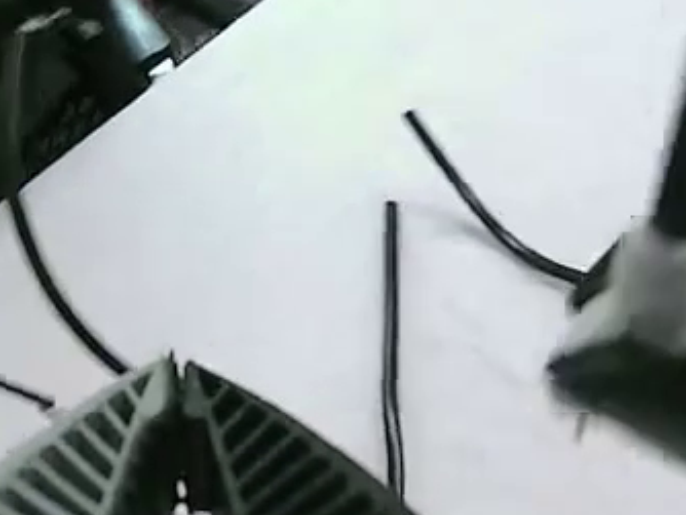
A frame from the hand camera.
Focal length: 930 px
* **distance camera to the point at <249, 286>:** 0.310 m
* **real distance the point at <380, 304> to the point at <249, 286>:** 0.047 m
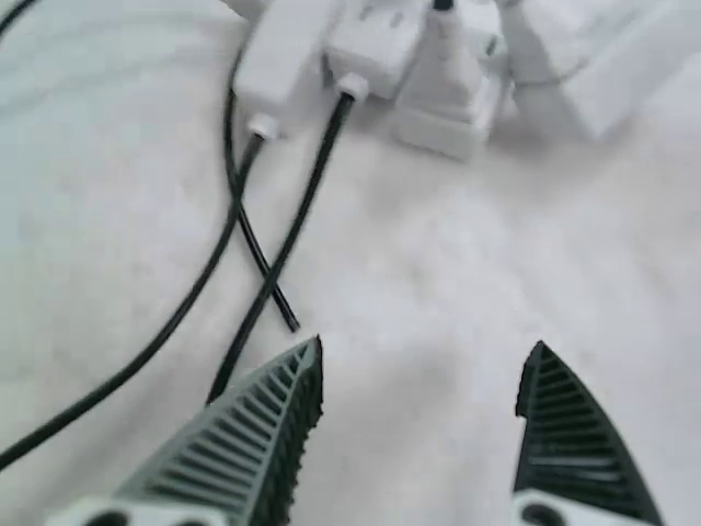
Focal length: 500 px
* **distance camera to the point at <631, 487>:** 0.081 m
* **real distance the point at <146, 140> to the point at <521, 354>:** 0.131 m
